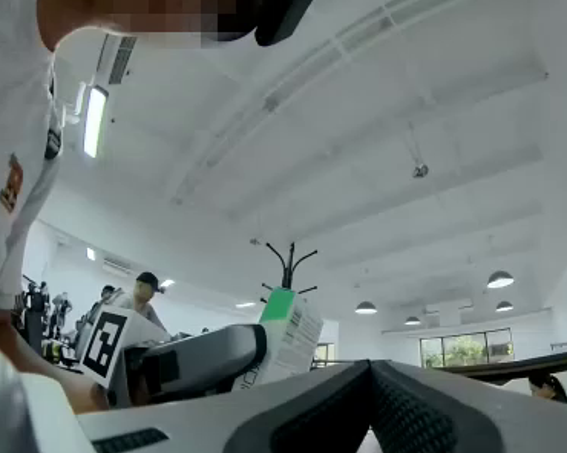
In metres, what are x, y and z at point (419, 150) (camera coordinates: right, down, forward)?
(2.125, -1.314, 3.260)

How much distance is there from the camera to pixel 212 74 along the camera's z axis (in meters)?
3.131

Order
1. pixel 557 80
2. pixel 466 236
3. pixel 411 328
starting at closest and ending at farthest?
pixel 557 80
pixel 466 236
pixel 411 328

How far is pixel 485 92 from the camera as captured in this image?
2.083 m

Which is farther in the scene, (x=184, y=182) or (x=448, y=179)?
(x=184, y=182)

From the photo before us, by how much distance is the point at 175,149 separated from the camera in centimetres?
443.0

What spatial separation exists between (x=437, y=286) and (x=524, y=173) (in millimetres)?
5552

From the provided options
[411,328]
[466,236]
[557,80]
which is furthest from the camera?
[411,328]

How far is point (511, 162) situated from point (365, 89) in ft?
9.830

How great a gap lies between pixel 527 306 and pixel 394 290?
18.285 feet

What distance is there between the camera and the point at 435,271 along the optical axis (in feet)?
20.748

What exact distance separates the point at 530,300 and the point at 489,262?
3492mm

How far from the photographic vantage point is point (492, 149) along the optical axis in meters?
2.784

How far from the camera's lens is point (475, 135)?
2.737 m

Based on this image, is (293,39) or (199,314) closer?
(293,39)

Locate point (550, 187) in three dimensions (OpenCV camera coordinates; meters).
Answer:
(5.188, -0.981, 2.596)

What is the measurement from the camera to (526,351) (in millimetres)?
4649

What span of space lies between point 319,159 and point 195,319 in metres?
7.861

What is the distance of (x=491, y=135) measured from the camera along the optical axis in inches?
102.62

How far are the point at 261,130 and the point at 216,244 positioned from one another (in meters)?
3.984

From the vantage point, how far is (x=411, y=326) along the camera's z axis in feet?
25.114

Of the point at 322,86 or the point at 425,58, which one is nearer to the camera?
the point at 425,58

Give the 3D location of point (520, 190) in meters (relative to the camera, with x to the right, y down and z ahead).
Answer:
(4.760, -0.906, 3.123)
